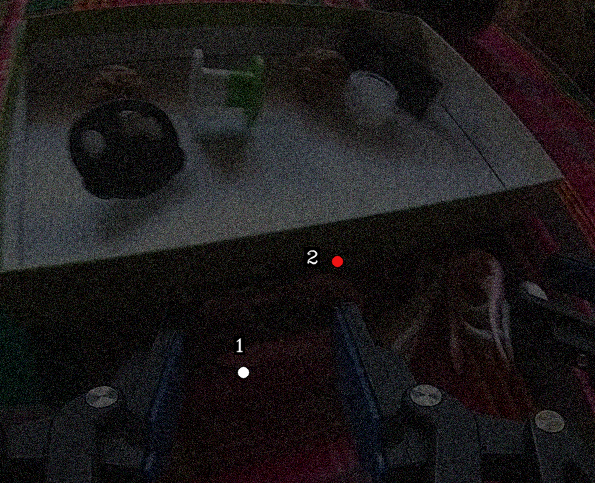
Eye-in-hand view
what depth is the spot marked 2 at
147 mm.
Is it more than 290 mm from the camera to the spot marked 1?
No.
